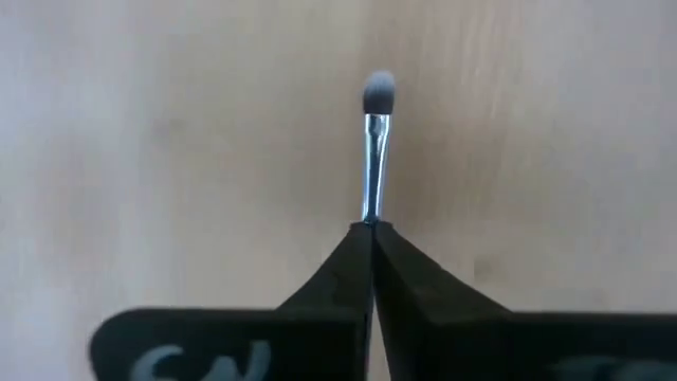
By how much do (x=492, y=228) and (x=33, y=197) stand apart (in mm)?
176

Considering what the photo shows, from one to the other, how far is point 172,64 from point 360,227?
8.3 centimetres

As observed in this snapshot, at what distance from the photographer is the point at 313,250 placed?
5.15 inches

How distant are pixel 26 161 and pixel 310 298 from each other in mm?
136

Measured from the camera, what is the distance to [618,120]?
0.11 m

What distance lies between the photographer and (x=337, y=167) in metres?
0.12

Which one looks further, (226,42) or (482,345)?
(226,42)

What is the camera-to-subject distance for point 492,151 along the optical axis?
0.12m

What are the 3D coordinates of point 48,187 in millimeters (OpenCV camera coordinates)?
(-112, -1, 132)

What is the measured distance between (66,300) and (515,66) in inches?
7.76

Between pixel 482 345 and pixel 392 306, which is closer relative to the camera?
pixel 482 345

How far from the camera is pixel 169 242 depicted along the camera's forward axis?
0.14 meters

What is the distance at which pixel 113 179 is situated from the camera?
12.9cm

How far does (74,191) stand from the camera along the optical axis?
132mm

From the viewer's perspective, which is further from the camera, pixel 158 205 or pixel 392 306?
pixel 158 205

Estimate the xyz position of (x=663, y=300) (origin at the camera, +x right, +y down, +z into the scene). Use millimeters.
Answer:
(121, 40, 126)

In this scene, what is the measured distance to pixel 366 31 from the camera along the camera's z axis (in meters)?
0.11

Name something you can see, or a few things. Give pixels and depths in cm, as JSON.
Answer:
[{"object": "thin makeup brush", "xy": [374, 159], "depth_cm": 11.9}, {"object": "silver ferrule", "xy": [372, 206], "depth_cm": 12.3}]
